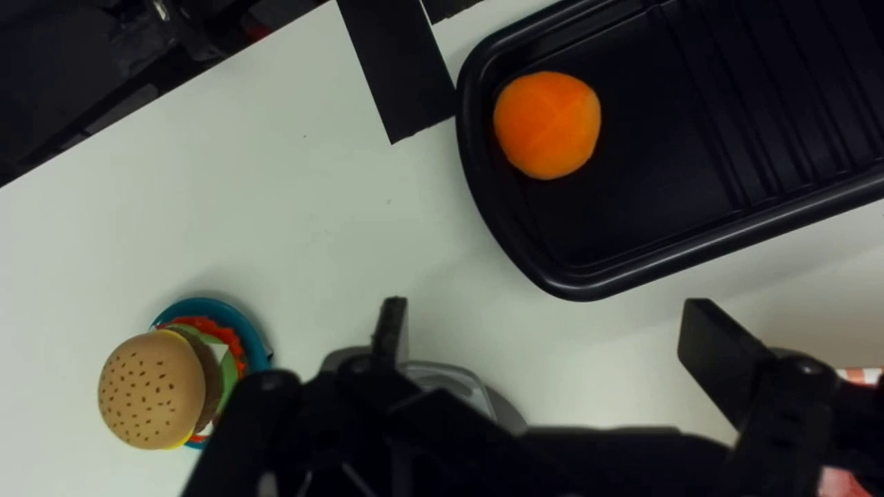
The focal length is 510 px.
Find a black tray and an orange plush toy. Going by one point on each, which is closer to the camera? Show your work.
Black tray: at (663, 137), depth ≈ 28.1 cm
Orange plush toy: at (546, 125), depth ≈ 25.3 cm
Compare the depths: 25.3 < 28.1
Closer to the camera: orange plush toy
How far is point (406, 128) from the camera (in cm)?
31.6
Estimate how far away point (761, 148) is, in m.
0.270
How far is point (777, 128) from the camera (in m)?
0.268
